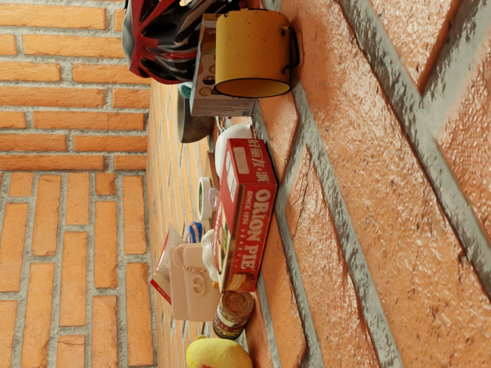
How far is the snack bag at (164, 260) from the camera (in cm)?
132.9
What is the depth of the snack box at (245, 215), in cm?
97.7
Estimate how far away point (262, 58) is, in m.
0.76
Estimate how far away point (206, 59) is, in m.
0.95
